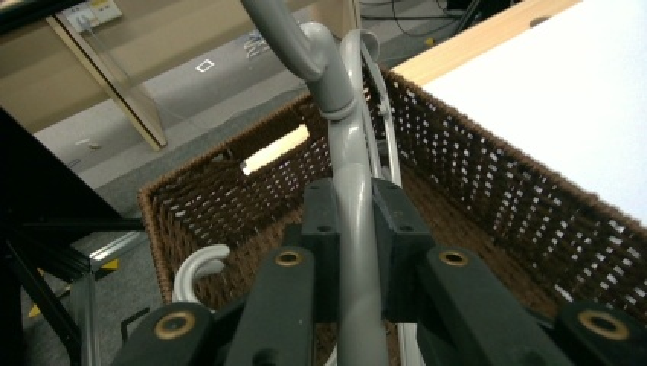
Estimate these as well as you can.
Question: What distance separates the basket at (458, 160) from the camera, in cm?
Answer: 29.5

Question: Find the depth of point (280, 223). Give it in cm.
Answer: 37.0

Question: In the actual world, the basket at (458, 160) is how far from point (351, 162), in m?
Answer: 0.216

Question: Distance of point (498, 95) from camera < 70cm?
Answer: yes

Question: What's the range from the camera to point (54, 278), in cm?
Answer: 111.1

